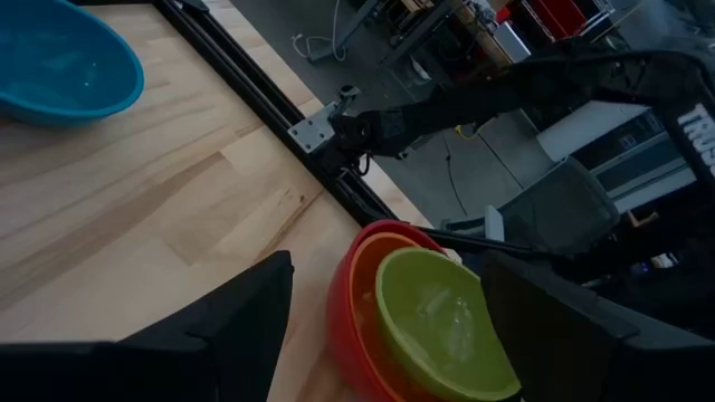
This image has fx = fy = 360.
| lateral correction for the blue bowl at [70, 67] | left |
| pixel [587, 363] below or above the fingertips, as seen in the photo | below |
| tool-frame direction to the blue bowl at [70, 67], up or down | up |
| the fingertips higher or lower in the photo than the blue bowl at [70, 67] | lower |
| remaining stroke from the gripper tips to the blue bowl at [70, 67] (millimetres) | 299 |
